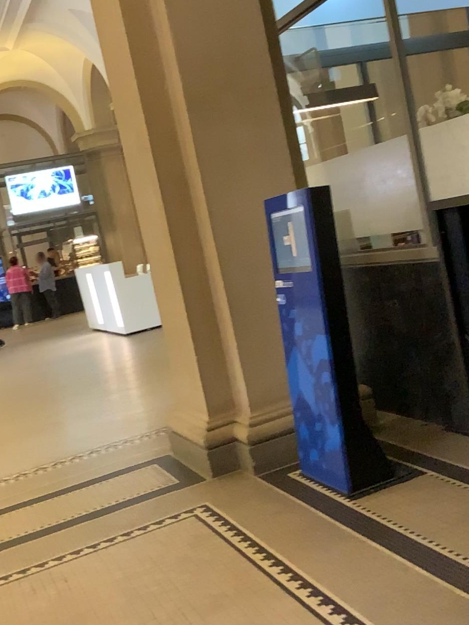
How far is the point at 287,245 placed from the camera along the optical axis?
12.0ft

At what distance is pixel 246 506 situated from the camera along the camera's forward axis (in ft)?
12.2

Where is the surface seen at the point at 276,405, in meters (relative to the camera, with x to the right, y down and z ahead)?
(0.22, 0.50, 4.22)

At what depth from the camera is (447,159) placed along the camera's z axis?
3.87 metres

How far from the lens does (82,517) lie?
406 centimetres

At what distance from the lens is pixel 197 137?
4.17m

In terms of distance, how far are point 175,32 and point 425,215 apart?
162 cm

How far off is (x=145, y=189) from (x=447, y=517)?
2384 millimetres

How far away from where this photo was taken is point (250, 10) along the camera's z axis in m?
4.27

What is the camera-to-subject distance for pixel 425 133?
160 inches

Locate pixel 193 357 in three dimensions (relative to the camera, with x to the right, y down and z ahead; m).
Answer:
(-0.23, 0.25, 4.43)

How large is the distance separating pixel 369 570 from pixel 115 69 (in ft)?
9.66

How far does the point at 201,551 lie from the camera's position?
3310 millimetres

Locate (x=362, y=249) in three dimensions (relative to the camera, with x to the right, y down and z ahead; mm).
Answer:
(762, -379, 4712)

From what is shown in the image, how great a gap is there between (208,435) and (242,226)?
3.86 ft

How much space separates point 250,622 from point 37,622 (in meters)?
0.87

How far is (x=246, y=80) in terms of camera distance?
426 cm
